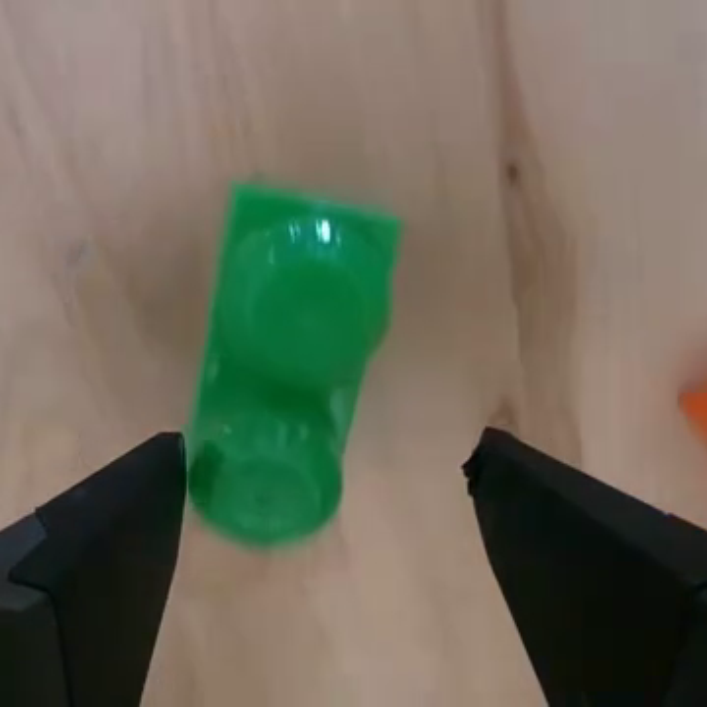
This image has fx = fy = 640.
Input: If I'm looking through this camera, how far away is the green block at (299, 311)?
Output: around 10.4 cm
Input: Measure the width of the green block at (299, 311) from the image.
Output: around 2.9 cm
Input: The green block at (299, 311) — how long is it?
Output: around 6.2 cm
